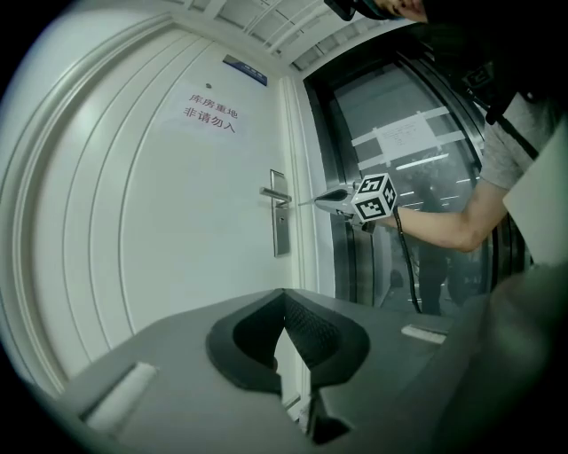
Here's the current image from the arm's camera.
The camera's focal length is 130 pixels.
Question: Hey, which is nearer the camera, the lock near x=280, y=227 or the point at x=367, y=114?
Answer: The lock near x=280, y=227, I think.

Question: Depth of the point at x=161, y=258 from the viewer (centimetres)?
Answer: Roughly 24 centimetres.

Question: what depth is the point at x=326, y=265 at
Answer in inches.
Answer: Around 24 inches.

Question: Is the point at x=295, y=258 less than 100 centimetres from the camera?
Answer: Yep.

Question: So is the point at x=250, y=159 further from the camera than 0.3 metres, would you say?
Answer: Yep.

